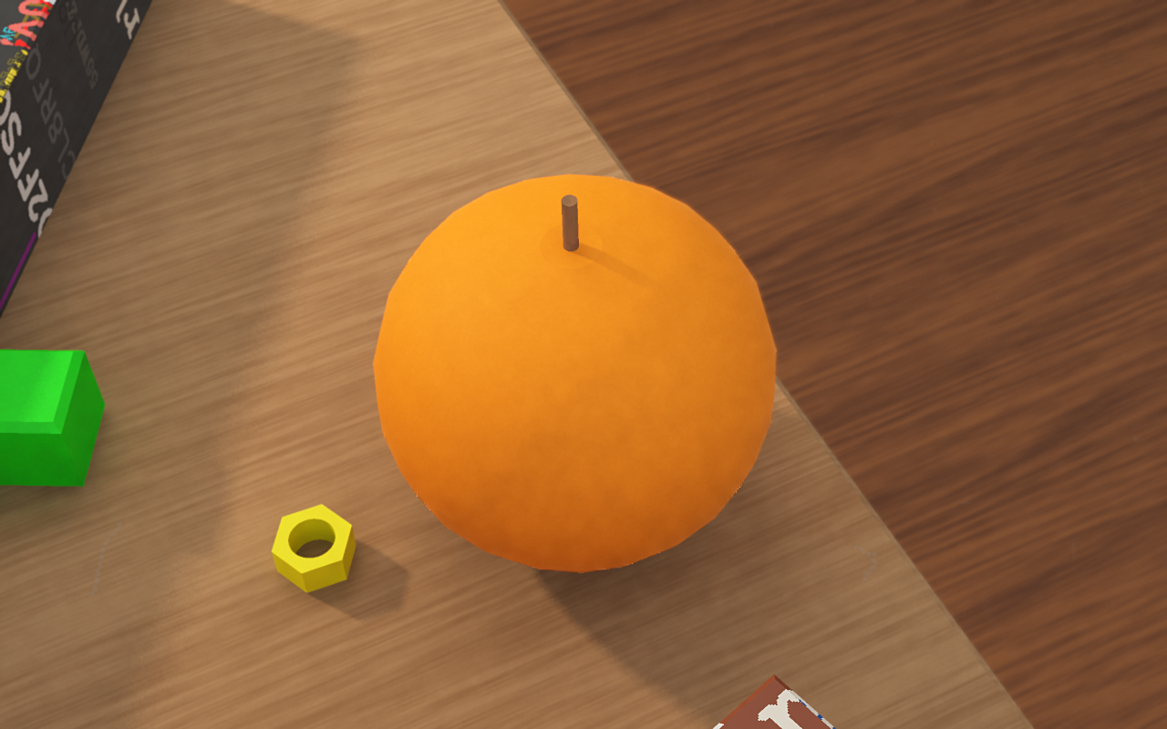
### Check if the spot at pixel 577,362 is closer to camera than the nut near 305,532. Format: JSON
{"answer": true}

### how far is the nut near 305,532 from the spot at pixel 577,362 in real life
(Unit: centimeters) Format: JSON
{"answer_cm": 7.5}

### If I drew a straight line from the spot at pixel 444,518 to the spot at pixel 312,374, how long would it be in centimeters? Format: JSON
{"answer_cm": 6.5}

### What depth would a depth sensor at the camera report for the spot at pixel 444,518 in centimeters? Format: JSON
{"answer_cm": 28.5}

